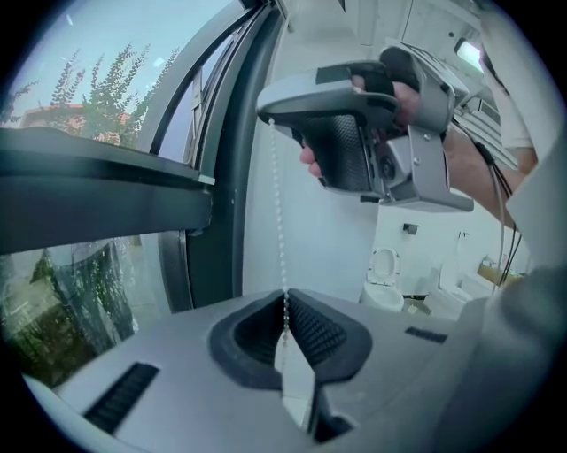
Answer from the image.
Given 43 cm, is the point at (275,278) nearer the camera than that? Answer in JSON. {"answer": true}
